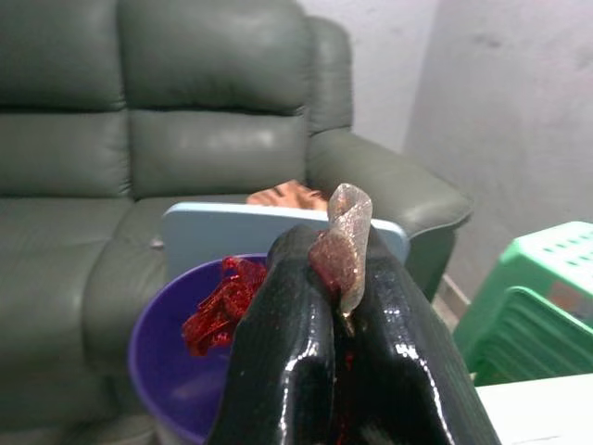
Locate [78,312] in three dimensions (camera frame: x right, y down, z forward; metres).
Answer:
(-0.392, 0.172, 0.685)

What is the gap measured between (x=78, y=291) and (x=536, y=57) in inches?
47.59

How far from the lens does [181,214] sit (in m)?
0.572

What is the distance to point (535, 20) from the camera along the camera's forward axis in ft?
3.209

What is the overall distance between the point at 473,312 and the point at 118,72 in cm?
107.1

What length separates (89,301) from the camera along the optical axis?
27.39 inches

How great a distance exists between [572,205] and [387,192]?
1.459ft

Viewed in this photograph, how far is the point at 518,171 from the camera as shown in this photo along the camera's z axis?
102.8 centimetres

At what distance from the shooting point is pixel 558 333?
0.590m

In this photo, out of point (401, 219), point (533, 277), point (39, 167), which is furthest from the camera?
point (39, 167)

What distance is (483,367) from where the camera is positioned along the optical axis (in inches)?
28.27

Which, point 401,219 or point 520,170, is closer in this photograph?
point 401,219

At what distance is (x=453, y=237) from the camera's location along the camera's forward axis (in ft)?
2.766

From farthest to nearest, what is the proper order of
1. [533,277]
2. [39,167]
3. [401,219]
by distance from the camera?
1. [39,167]
2. [401,219]
3. [533,277]

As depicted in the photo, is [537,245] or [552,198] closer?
[537,245]

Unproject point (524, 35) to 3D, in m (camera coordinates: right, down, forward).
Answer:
(0.624, -0.492, 1.009)

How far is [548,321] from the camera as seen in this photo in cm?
60.1

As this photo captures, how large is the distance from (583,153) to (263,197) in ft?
2.507

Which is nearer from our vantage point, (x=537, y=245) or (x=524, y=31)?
(x=537, y=245)

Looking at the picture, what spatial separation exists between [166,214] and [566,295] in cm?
63.1

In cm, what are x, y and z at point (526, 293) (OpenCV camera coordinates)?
(39.0, 12.6, 62.6)

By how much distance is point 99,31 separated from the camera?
1.006 metres

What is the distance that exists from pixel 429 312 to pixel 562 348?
0.689 metres
